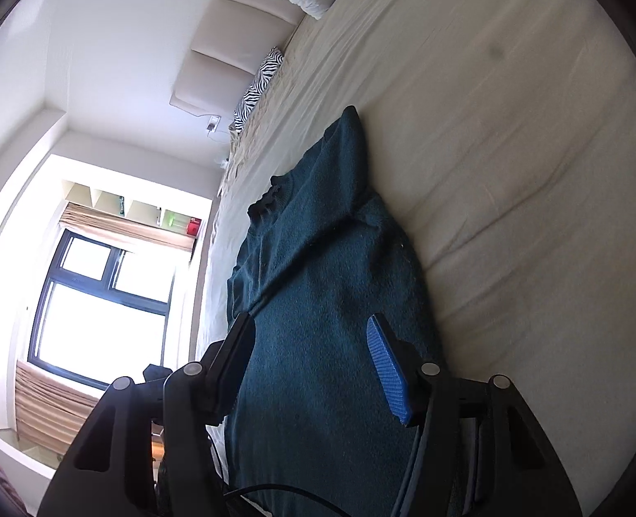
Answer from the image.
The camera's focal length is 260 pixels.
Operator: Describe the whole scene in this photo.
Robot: A dark teal garment is laid out on a bed with a beige sheet, and two black gripper fingers reach in from the edge of the view. A zebra-striped pillow rests near a padded headboard. Beyond the bed, a bright window with a dark frame and tan curtains lights the room.
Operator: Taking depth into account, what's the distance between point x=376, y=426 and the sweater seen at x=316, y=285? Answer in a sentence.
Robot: The Euclidean distance from point x=376, y=426 to the sweater seen at x=316, y=285 measures 14.9 cm.
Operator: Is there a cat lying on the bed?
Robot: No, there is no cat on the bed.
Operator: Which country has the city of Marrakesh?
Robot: Morocco
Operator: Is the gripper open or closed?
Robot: The gripper is open, with its two fingers spread apart.
